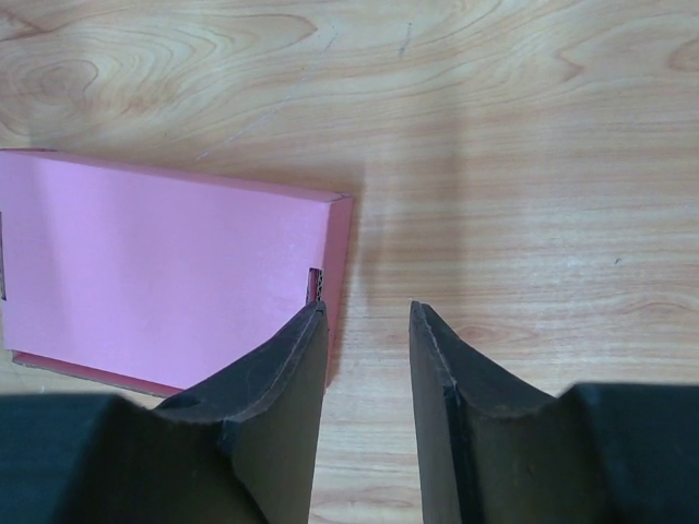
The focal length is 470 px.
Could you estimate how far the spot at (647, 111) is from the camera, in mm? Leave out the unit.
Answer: 144
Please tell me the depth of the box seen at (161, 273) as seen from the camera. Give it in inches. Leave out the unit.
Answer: 6.5
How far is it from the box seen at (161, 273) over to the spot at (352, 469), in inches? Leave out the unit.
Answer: 4.4
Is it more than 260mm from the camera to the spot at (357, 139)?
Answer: No
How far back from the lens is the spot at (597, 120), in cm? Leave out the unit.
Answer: 14.8
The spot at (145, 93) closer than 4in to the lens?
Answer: No
